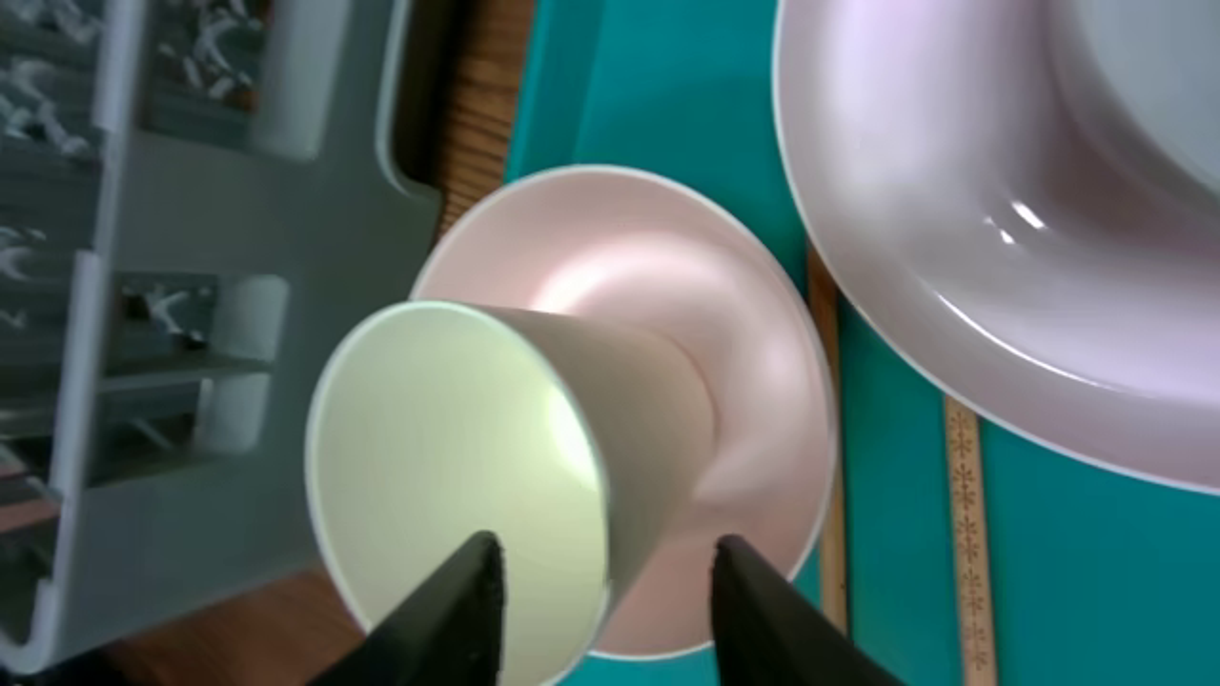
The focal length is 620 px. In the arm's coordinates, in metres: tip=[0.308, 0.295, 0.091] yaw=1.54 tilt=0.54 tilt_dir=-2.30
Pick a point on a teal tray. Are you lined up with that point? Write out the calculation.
Teal tray: at (645, 88)
Going straight down, the gripper lands at: (636, 535)
Gap right in the image ~ -0.031 m
Gap up in the image ~ 0.102 m
Image right, in the arm's axes = (cos(yaw), sin(yaw)) = (cos(1.54), sin(1.54)) = (0.031, 1.000)
Image up, in the arm's axes = (-sin(yaw), cos(yaw)) = (-1.000, 0.031)
Move = gap right * image right + gap up * image up = -0.031 * (0.031, 1.000) + 0.102 * (-1.000, 0.031) = (-0.103, -0.028) m
Target = tip + move = (0.308, 0.295) + (-0.103, -0.028) = (0.205, 0.267) m
Length of the move = sqrt((-0.103)**2 + (-0.028)**2) = 0.107 m
Lined up (within 0.02 m)? 0.107 >= 0.02, so no
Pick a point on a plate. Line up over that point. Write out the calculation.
Plate: at (595, 241)
Going straight down, the gripper lands at: (636, 535)
Gap right in the image ~ -0.036 m
Gap up in the image ~ 0.055 m
Image right, in the arm's axes = (cos(yaw), sin(yaw)) = (cos(1.54), sin(1.54)) = (0.031, 1.000)
Image up, in the arm's axes = (-sin(yaw), cos(yaw)) = (-1.000, 0.031)
Move = gap right * image right + gap up * image up = -0.036 * (0.031, 1.000) + 0.055 * (-1.000, 0.031) = (-0.056, -0.034) m
Target = tip + move = (0.308, 0.295) + (-0.056, -0.034) = (0.252, 0.261) m
Length of the move = sqrt((-0.056)**2 + (-0.034)**2) = 0.066 m
Lined up before moving (within 0.02 m)? 0.066 >= 0.02, so no
